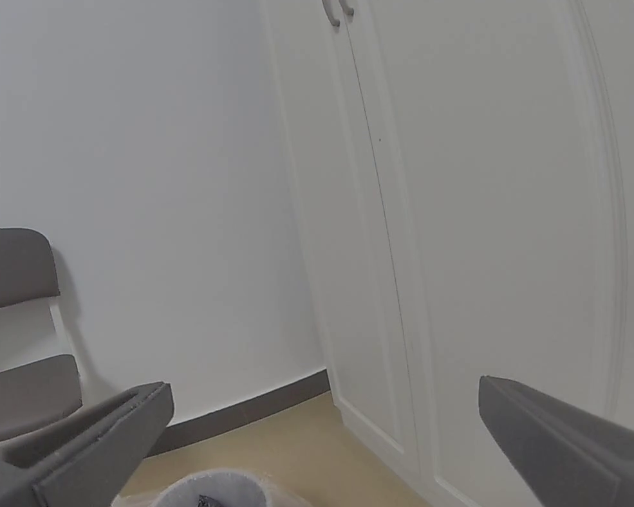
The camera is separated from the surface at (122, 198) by 87 cm.
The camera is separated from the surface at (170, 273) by 95 cm.
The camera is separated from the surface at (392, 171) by 48 cm.
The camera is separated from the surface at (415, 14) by 35 cm.
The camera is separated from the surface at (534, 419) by 7 cm.
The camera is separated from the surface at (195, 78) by 93 cm.
